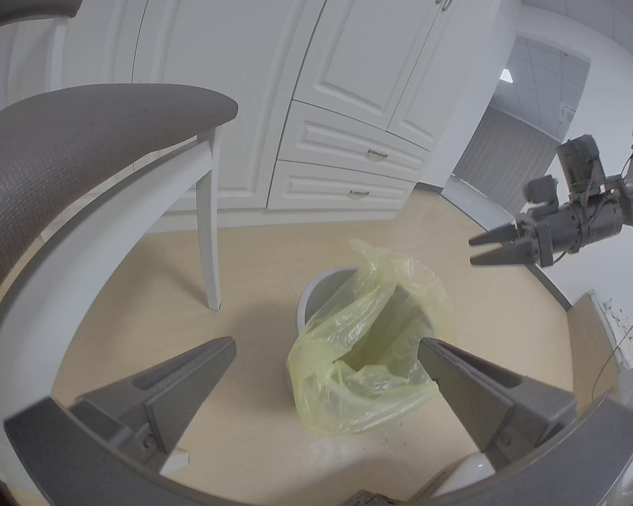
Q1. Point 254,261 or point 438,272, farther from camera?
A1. Looks like point 438,272.

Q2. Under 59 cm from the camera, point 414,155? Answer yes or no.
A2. no

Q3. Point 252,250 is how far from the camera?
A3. 64.2 cm from the camera.

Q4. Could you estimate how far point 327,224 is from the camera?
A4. Maybe 89.2 cm.

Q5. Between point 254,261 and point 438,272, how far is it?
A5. I'd say 83.1 cm.

